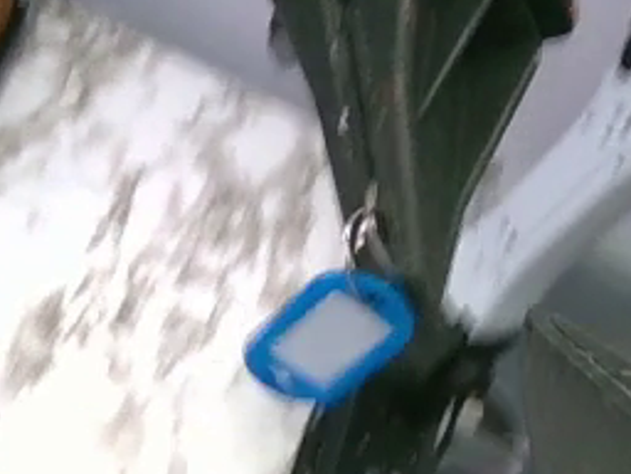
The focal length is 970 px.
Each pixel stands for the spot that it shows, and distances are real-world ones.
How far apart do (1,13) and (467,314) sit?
47.8 cm

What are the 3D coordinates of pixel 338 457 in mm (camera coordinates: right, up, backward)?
(17, -162, -713)

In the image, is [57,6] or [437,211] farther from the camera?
[57,6]

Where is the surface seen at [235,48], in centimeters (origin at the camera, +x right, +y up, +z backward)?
(-7.9, 18.5, -94.4)

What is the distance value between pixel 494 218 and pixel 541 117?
34.1 centimetres

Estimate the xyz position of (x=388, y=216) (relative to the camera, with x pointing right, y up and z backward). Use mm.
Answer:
(14, 4, -184)

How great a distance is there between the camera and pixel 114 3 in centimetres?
95.5

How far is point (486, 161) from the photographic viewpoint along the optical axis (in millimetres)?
212

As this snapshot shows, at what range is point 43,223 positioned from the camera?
0.75 metres

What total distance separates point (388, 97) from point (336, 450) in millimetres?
562

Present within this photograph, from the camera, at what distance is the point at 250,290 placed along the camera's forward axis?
785 millimetres

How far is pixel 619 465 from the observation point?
0.11 meters

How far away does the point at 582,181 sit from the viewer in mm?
558

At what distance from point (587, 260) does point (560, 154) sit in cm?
40.4

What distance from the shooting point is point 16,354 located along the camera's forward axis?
0.68 meters

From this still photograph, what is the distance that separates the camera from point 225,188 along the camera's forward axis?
842mm

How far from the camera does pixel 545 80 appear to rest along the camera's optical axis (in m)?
0.89

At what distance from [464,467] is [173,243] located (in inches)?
11.41

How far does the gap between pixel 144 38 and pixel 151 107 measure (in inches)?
3.87

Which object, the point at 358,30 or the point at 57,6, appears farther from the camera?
the point at 57,6
